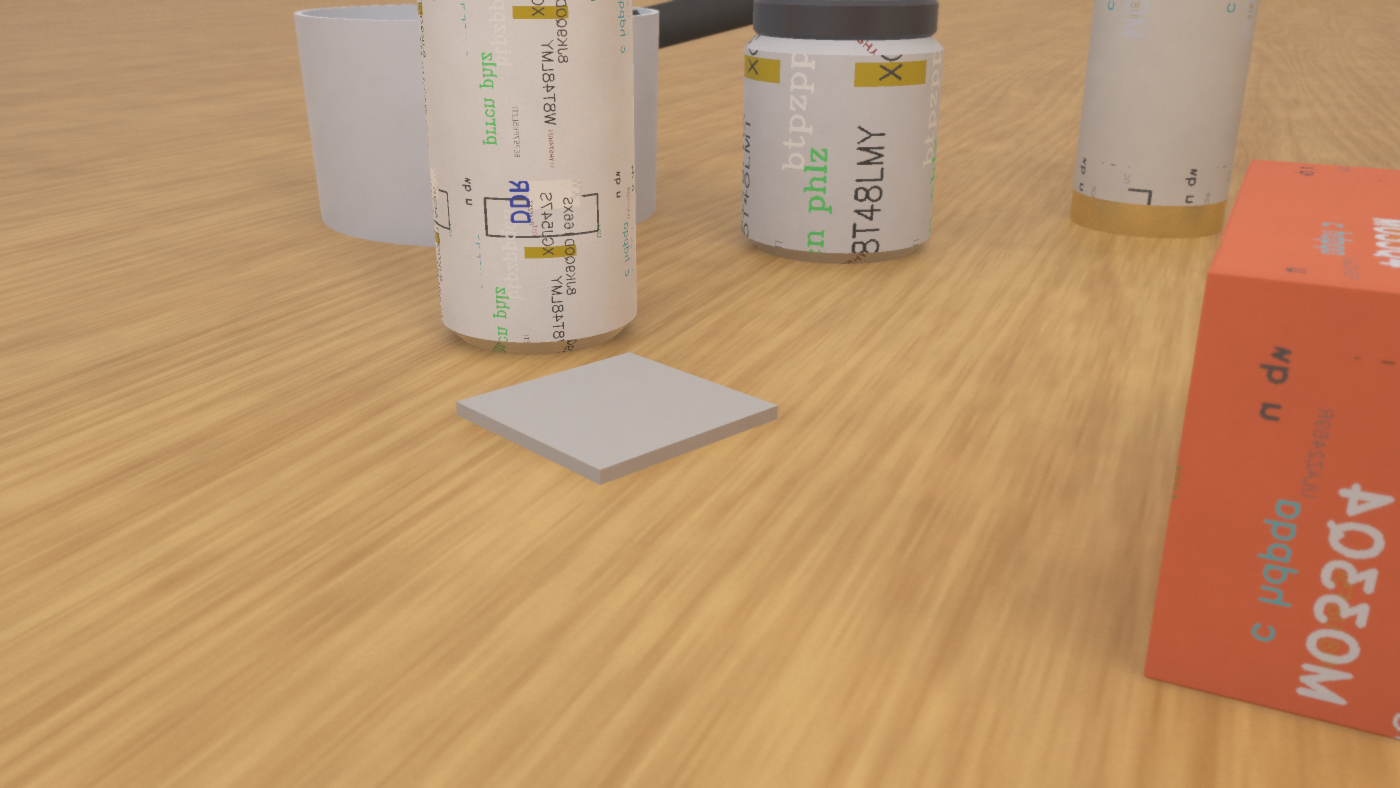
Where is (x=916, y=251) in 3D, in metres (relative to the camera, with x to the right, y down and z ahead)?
(0.094, -0.062, 0.516)

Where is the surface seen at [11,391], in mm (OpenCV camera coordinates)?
(-203, -1, 350)

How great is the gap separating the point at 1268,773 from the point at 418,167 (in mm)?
415

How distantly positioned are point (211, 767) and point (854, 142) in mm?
353

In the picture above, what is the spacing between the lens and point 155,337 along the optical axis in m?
0.398

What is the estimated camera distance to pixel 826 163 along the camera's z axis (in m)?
0.476

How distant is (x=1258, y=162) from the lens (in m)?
0.280

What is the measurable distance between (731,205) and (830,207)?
13.3 cm

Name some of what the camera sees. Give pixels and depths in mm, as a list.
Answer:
- tile (616, 415): 322 mm

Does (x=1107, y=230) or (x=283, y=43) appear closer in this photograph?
(x=1107, y=230)

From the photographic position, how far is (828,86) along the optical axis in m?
0.465

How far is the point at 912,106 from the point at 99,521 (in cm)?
33.5

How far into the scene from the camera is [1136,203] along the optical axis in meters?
0.540

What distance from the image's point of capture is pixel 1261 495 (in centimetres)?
19.4

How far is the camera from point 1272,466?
0.629ft

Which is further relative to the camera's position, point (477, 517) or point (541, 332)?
point (541, 332)

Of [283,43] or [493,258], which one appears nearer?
[493,258]

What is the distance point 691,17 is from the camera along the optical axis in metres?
0.606
